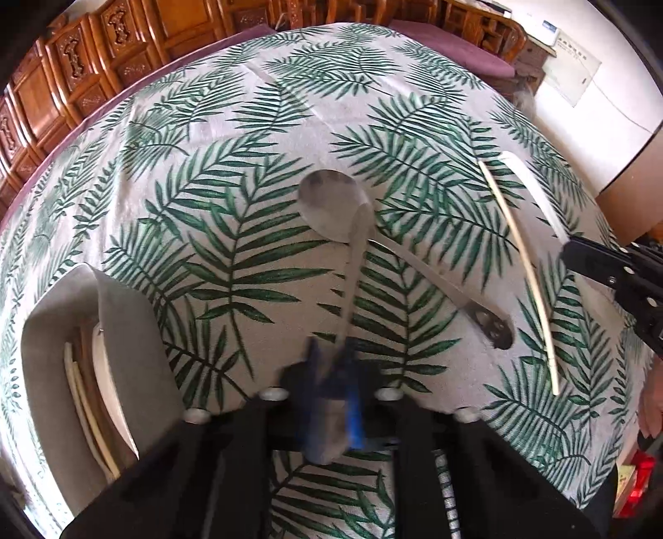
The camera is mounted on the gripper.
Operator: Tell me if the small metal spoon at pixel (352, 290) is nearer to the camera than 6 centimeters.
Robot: no
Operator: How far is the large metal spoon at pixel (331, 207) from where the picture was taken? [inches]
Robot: 5.7 inches
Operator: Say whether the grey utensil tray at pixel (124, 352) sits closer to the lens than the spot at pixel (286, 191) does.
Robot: yes
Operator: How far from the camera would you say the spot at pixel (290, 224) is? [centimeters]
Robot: 15.2 centimeters
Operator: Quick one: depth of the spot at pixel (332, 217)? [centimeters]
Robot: 14.4 centimeters
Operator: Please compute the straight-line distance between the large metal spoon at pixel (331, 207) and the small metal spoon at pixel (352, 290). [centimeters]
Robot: 4.9 centimeters
